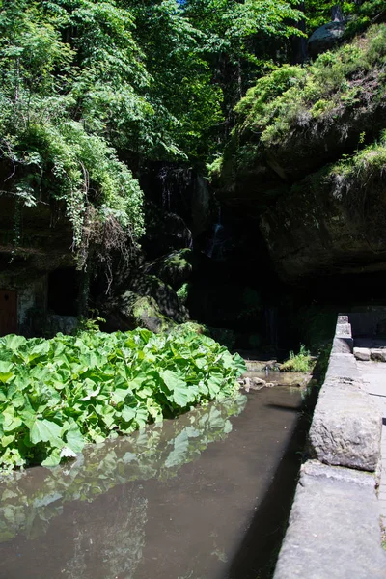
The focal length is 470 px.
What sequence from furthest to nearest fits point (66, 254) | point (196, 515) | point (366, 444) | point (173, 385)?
point (66, 254) > point (173, 385) > point (196, 515) > point (366, 444)

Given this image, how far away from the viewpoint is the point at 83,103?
11664 millimetres

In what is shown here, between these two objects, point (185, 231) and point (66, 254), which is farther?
point (185, 231)

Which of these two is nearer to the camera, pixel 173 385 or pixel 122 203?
pixel 173 385

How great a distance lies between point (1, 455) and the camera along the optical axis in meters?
5.45

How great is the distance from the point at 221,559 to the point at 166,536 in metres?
0.56

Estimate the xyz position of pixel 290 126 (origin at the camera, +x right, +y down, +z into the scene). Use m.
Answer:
(2.69, -4.46, 12.98)

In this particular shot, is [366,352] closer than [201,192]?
Yes

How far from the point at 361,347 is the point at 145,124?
401 inches

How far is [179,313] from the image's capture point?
1614 cm

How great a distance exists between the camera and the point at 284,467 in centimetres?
574

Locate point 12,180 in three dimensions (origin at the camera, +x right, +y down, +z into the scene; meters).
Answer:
(-3.78, -2.27, 9.89)

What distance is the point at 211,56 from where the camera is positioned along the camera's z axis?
2284cm

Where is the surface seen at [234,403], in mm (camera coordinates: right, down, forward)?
(778, 2171, 8977)

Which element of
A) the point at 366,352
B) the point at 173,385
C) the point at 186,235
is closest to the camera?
the point at 173,385

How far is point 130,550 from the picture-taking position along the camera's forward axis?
3.91 m

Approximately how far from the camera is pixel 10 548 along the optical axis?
153 inches

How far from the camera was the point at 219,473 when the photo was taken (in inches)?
219

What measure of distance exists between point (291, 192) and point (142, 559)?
11.8 metres

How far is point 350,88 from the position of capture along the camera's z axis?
39.9ft

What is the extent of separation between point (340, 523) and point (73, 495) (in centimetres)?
330

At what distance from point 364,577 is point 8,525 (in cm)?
343

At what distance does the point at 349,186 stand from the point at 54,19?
27.5 ft
